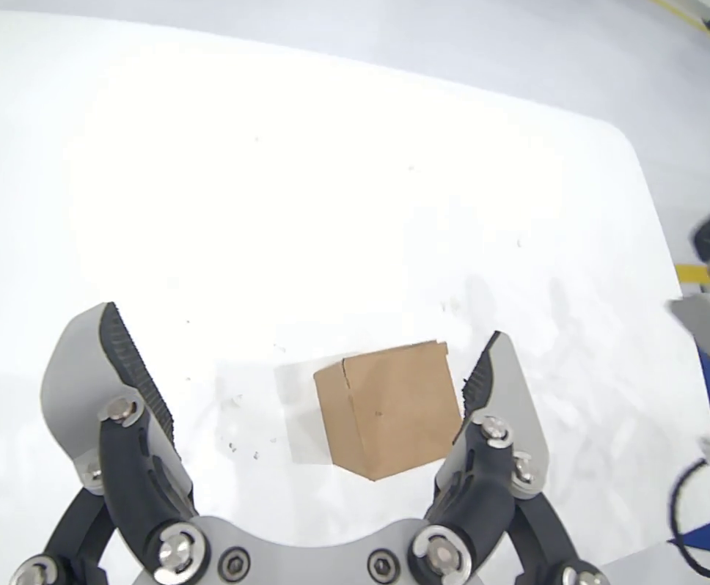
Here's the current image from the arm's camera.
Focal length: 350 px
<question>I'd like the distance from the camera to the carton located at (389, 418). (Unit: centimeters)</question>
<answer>24 centimeters.</answer>
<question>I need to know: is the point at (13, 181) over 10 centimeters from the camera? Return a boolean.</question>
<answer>True</answer>
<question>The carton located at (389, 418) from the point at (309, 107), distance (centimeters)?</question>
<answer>34 centimeters.</answer>
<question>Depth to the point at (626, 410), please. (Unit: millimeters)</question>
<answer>439 millimeters.</answer>
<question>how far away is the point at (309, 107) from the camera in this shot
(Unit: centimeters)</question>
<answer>40 centimeters.</answer>
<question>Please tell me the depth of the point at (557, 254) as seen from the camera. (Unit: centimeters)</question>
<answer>47 centimeters.</answer>
